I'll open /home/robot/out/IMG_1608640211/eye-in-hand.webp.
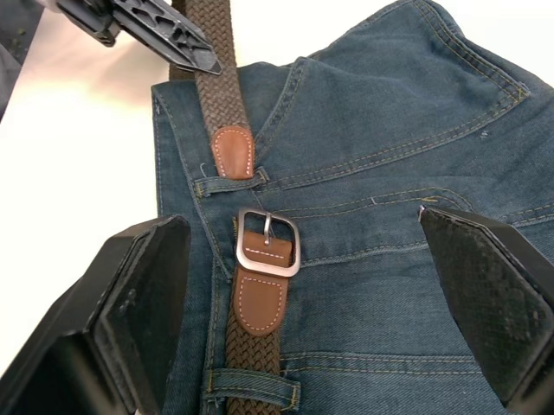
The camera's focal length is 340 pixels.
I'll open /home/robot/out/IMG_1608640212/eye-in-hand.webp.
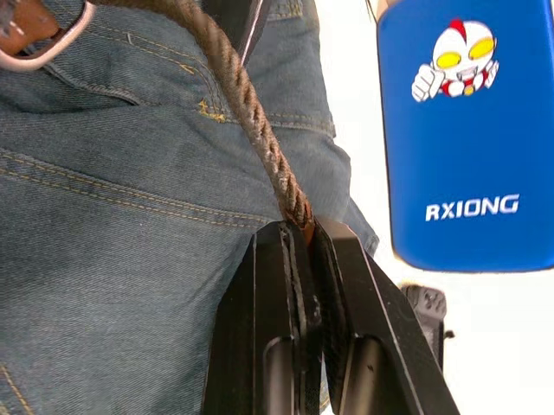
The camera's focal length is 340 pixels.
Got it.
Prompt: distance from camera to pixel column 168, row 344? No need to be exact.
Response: ~19 cm

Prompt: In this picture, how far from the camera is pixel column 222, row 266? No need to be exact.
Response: ~22 cm

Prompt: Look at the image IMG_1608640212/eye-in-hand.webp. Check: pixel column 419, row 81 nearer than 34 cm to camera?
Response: Nope

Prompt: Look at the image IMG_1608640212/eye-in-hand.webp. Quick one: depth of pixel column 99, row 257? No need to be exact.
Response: ~17 cm

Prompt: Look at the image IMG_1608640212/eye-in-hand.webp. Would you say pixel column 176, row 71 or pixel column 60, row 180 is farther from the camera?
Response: Pixel column 176, row 71

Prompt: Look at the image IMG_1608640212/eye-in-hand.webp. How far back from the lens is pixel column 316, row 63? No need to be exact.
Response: ~27 cm

